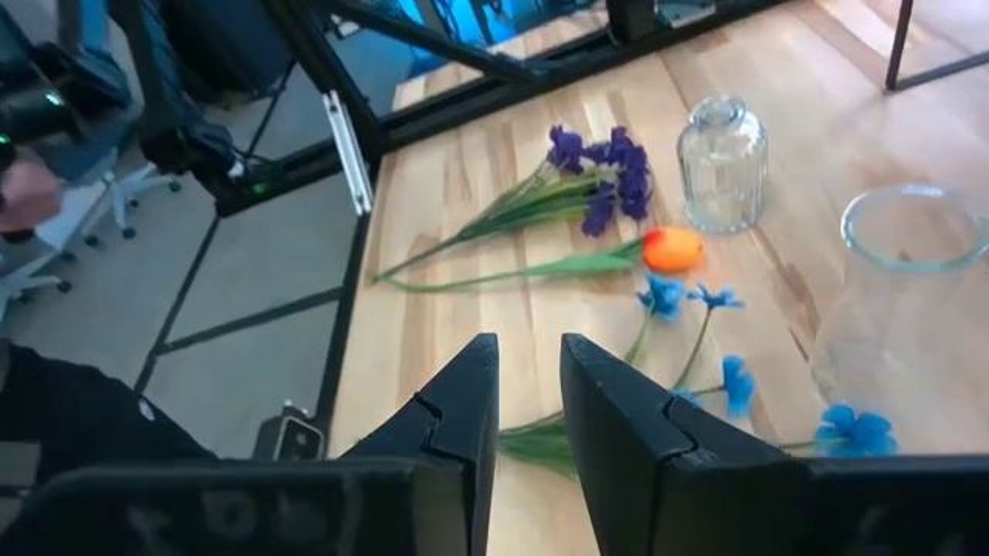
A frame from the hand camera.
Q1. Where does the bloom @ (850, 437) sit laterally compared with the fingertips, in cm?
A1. right by 18.7

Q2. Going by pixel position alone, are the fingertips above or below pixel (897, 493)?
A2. Above.

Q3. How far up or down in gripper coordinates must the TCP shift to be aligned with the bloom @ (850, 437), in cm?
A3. down by 12.5

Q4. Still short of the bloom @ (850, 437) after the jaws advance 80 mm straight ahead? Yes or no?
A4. Yes.

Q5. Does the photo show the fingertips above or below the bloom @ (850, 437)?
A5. Above.

